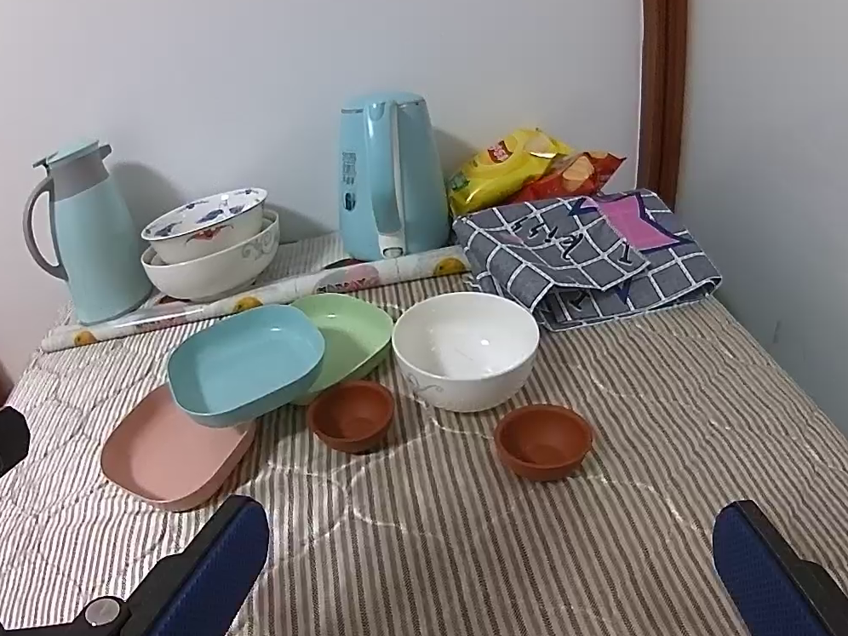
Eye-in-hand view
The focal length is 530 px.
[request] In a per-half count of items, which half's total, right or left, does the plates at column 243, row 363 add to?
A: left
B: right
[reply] A: left
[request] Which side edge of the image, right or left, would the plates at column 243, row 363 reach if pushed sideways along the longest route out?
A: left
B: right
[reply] B: right
